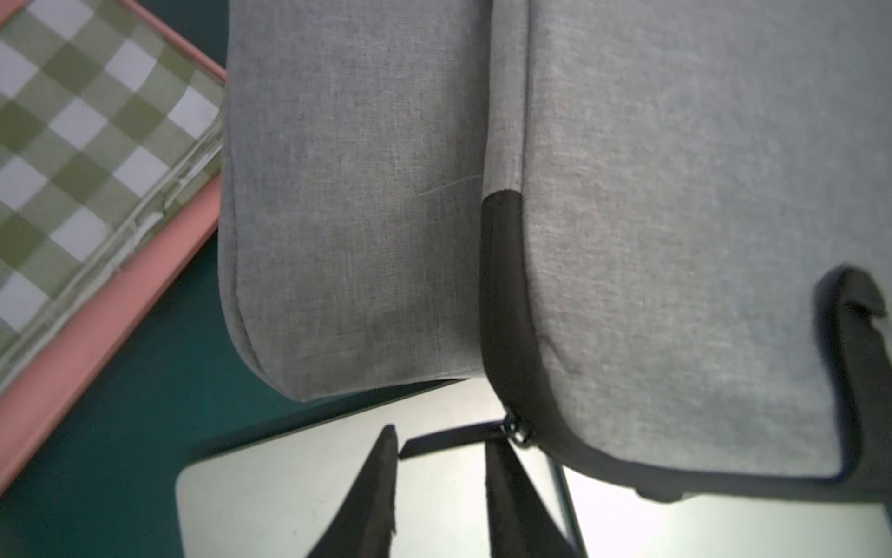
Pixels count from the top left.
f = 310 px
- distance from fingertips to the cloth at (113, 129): 0.265 metres.
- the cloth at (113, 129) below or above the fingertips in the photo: Above.
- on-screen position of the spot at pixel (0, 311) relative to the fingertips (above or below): Above.
